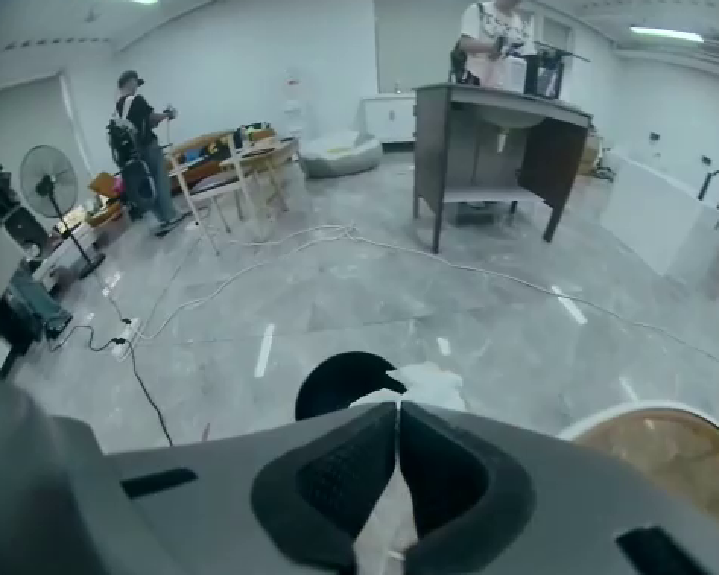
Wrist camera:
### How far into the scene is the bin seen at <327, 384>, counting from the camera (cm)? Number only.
47.9

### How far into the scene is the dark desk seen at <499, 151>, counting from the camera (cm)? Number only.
88.4

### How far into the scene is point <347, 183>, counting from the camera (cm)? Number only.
202.6

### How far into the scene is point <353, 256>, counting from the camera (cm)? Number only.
113.5

